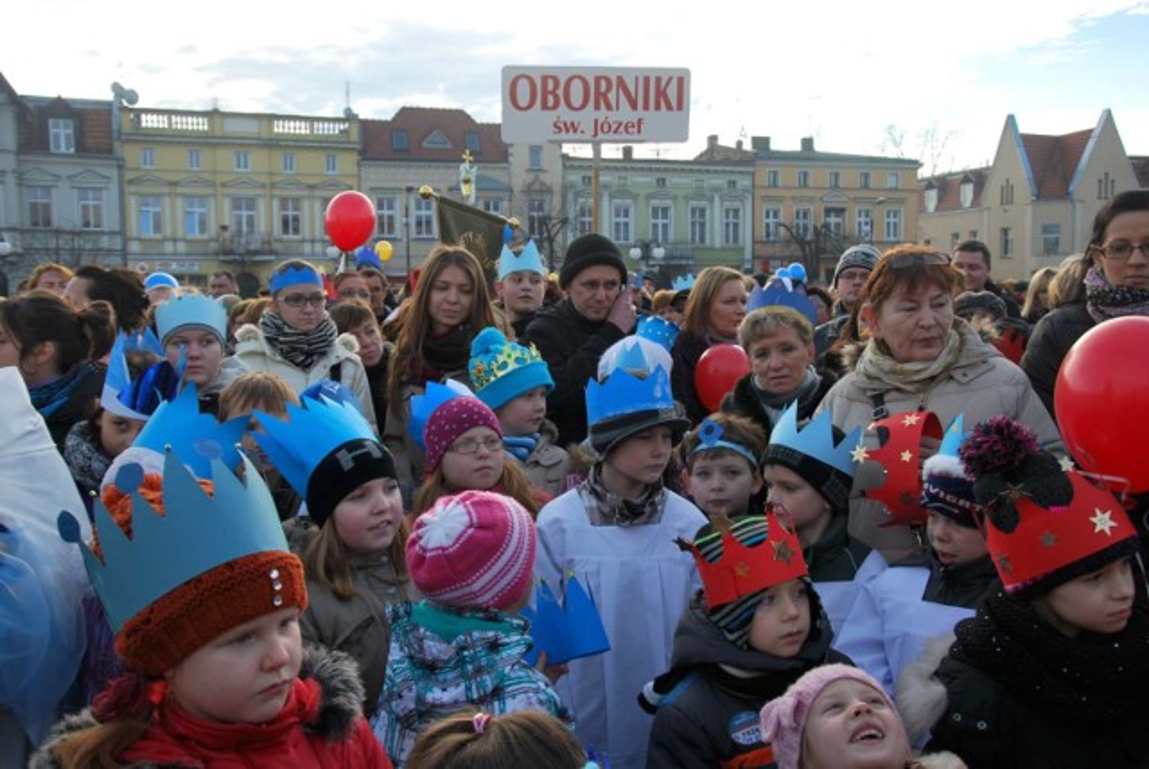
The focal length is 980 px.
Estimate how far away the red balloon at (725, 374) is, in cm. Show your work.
Edges: (741, 346), (698, 399)
Actual size: about 35.8 cm
Apparent size = sqrt((741 - 698)^2 + (399 - 346)^2) = 68 px
Distance from the camera = focal length * actual size / apparent size = 980 * 35.8 / 68 = 515.9 cm
